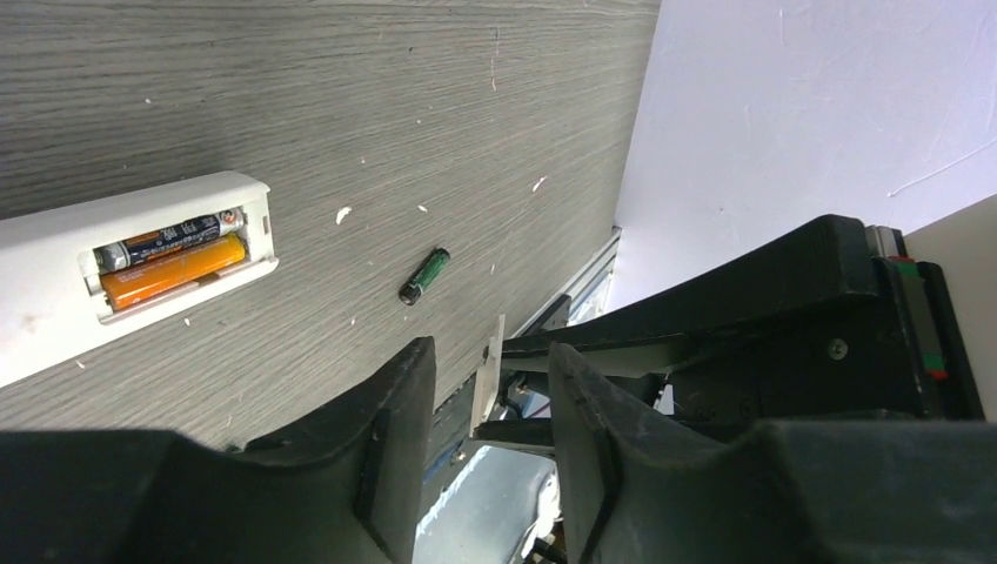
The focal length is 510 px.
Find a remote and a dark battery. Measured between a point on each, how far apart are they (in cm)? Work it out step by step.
Remote: pixel (41, 283), depth ~ 12.6 cm
Dark battery: pixel (171, 235), depth ~ 15.3 cm
Offset across the image ~ 2.1 cm
Depth offset = 15.3 - 12.6 = 2.7 cm
Distance = sqrt(offset across the image**2 + depth offset**2) = sqrt(2.1**2 + 2.7**2) = 3.4 cm
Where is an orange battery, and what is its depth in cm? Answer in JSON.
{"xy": [178, 268], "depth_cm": 15.8}
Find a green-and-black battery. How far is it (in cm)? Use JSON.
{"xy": [425, 276], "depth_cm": 31.2}
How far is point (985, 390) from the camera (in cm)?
10.9
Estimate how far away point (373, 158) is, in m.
0.249
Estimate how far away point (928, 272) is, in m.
0.122
